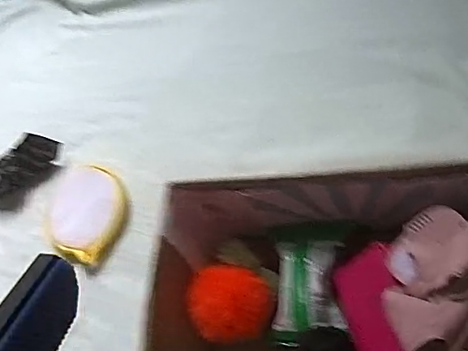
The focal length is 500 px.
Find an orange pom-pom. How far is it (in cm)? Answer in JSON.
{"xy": [229, 302], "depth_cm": 37.4}
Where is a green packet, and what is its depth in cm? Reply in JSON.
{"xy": [311, 280], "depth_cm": 38.5}
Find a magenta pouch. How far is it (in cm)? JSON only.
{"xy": [370, 317], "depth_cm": 34.4}
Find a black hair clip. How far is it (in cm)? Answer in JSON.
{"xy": [17, 171], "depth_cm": 56.4}
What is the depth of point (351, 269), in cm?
37.5
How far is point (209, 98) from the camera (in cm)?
58.4
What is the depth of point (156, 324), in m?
0.349
